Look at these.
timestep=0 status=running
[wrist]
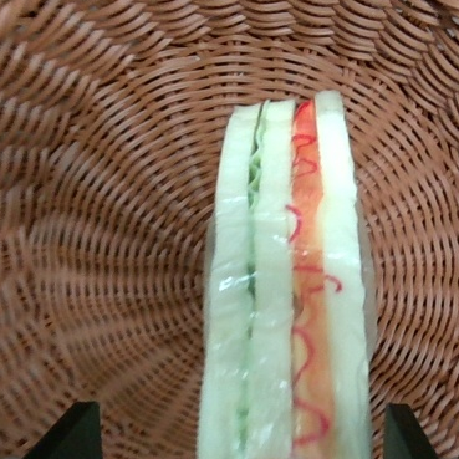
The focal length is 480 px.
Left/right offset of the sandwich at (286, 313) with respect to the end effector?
0.013m to the right

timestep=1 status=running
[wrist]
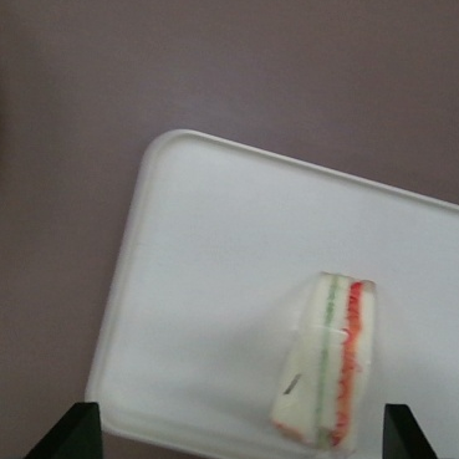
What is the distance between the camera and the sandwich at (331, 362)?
Roughly 0.376m

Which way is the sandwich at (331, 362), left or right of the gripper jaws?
Right

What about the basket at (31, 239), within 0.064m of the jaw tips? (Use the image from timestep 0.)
No

